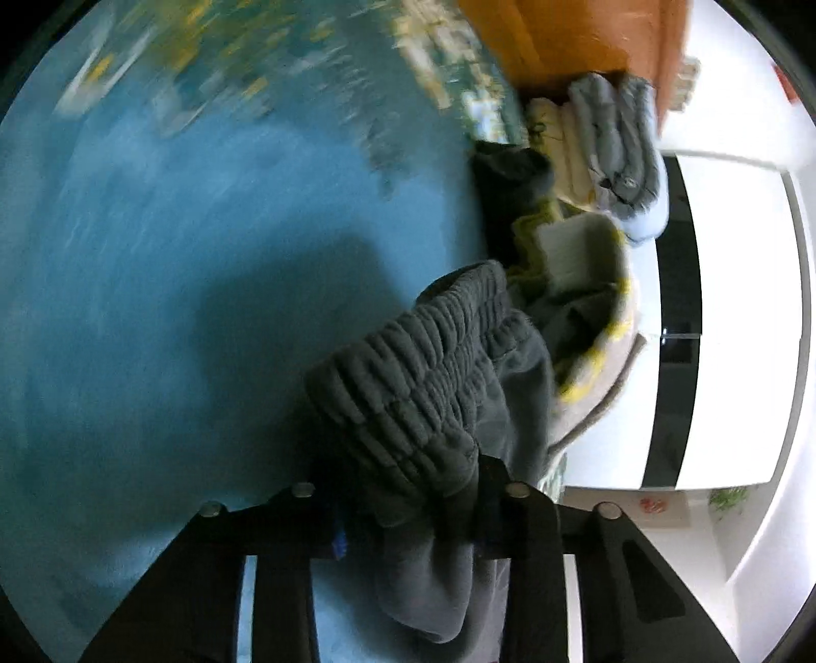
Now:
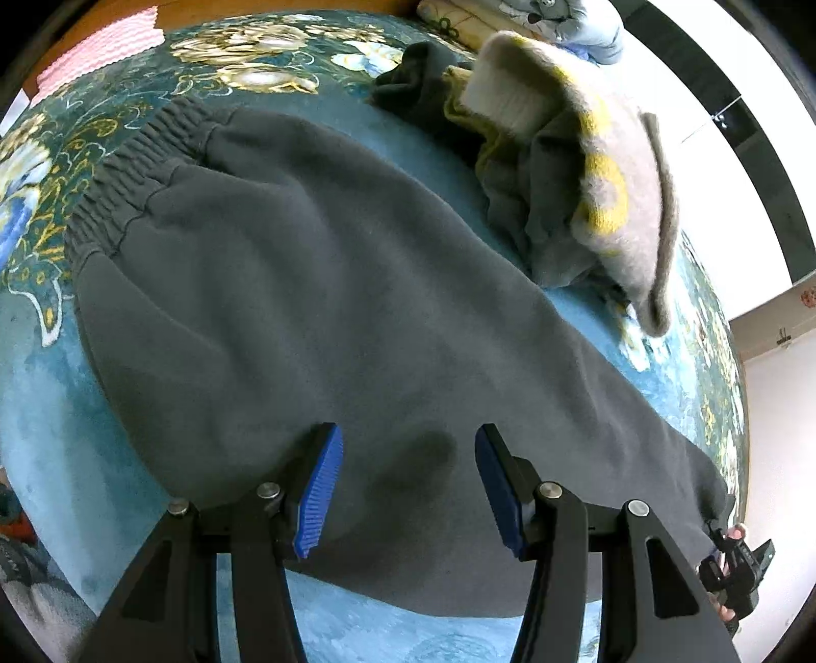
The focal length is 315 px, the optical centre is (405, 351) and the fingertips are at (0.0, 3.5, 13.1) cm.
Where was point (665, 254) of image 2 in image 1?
[579, 429]
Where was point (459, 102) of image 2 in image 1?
[535, 228]
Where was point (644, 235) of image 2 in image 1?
[580, 413]
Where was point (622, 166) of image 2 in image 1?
[607, 365]
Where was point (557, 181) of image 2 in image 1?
[558, 343]
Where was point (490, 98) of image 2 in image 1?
[559, 246]
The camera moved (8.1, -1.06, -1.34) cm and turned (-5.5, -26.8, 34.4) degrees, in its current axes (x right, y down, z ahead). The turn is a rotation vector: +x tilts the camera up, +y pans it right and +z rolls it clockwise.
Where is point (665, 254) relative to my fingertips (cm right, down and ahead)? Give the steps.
Match in image 1: (579, 429)
Lens distortion: too large to triangulate
Depth ≈ 18.9 cm
Right of the camera ≈ 22.2 cm
Down from the camera ≈ -8.3 cm
Offset = (right, down, depth) − fingertips = (22.2, -8.3, 18.9) − (0.0, 3.5, 13.1) = (22.2, -11.8, 5.8) cm
Between the fingers? no
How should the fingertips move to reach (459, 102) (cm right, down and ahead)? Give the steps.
Match in image 1: (535, 228)
Lens distortion: large, but it mostly cancels out here
Without the rotation = (535, 228) rotated by (5.5, 26.8, -34.4) degrees = (611, 21)
Parallax in x = 611 − 459 = 152 px
Pixels from centre = 611 − 405 = 206 px
Depth = (focal length × move right − pixels from centre × move ahead) / parallax = (315 × 8.1 − 206 × (-1.34)) / 152 = (2551.5 − (-276.04)) / 152 = 2827.54 / 152 = 18.6 cm
Right of the camera ≈ 4.2 cm
Down from the camera ≈ -19.4 cm
Offset = (right, down, depth) − fingertips = (4.2, -19.4, 18.6) − (0.0, 3.5, 13.1) = (4.2, -22.9, 5.5) cm
Between the fingers? no
